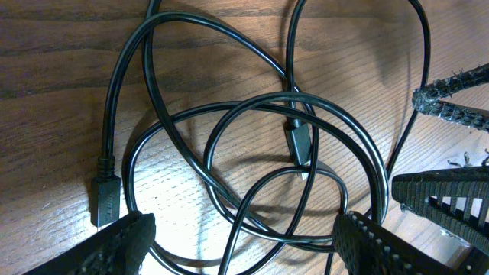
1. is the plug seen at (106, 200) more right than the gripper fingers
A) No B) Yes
A
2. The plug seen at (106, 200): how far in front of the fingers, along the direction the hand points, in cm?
1.5 cm.
